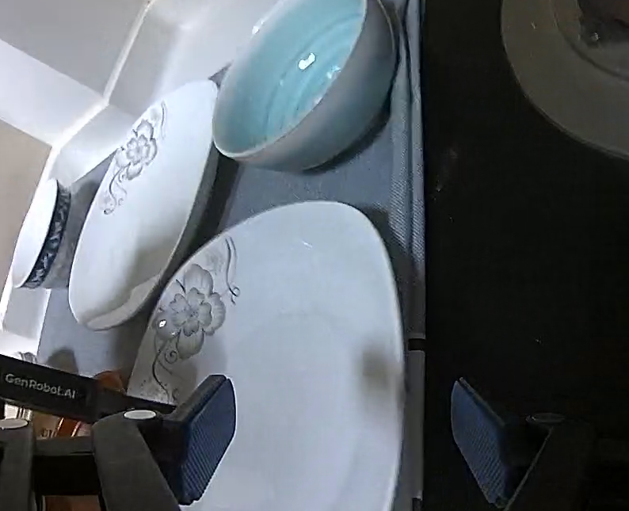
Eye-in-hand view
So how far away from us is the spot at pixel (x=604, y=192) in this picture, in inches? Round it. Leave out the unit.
8
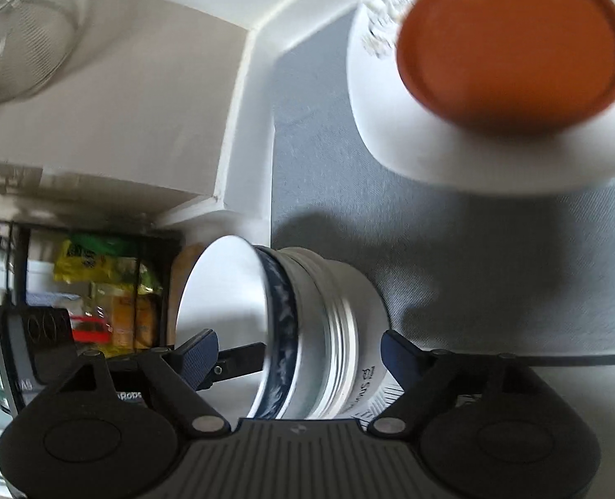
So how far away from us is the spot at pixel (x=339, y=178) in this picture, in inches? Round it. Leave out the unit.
9
